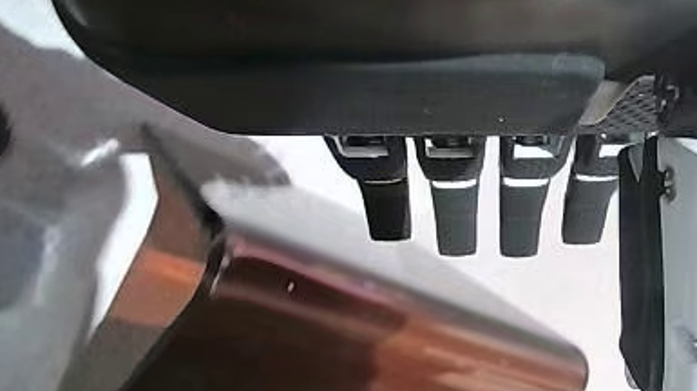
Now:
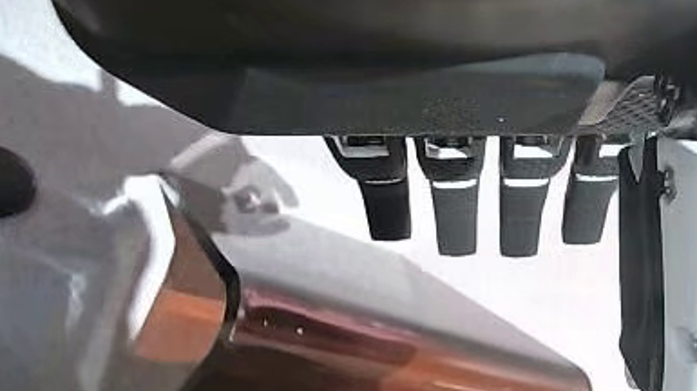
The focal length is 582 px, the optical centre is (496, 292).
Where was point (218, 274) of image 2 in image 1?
[202, 224]
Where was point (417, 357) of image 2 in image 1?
[410, 323]
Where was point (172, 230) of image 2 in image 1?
[156, 188]
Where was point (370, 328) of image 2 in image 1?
[362, 289]
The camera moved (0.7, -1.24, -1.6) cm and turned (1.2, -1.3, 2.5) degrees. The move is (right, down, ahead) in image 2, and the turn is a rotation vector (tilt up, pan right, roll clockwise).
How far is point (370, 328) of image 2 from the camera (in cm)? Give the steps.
Match in image 1: (362, 289)
Lens distortion: small
With the camera's turn undone = (362, 289) rotated by (-1.2, 1.3, -2.5) degrees = (376, 307)
Disparity in y = 307 - 328 = -21 px
Pixels from centre = 307 - 292 = 15 px
Depth = (focal length * move down - pixels from centre * move ahead) / disparity = (582 * (-1.24) - 15 * (-1.6)) / (-21) = (-721.68 - (-24)) / (-21) = -697.68 / (-21) = 33.2 cm
